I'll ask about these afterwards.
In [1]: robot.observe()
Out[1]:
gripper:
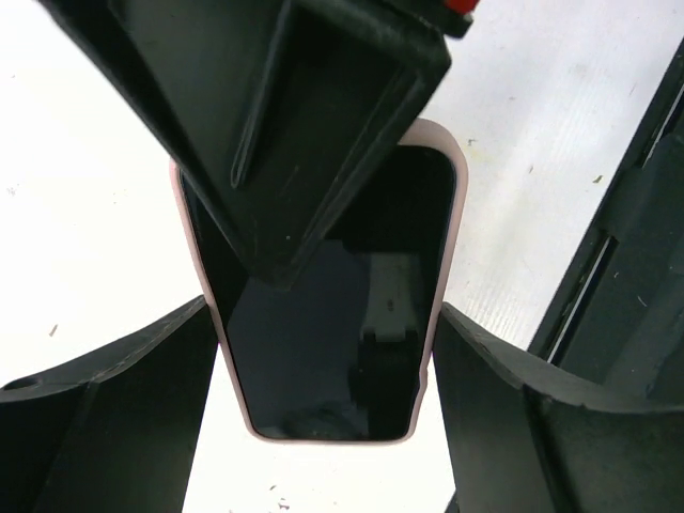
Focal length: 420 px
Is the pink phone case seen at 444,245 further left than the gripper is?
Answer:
no
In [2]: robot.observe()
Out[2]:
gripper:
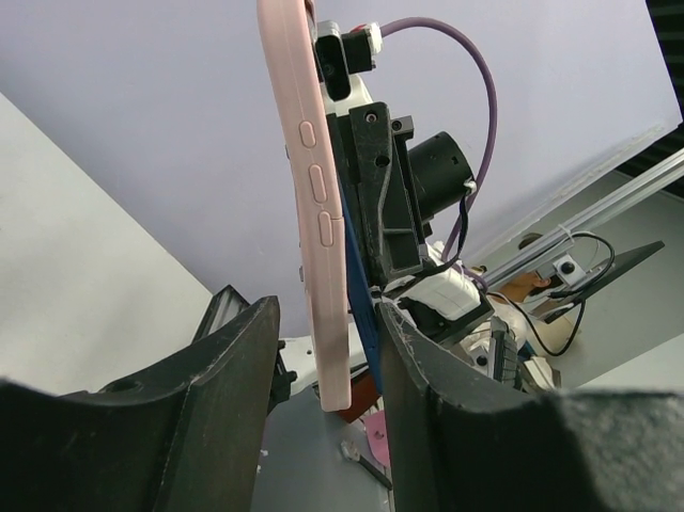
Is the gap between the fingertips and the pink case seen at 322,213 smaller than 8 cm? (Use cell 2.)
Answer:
yes
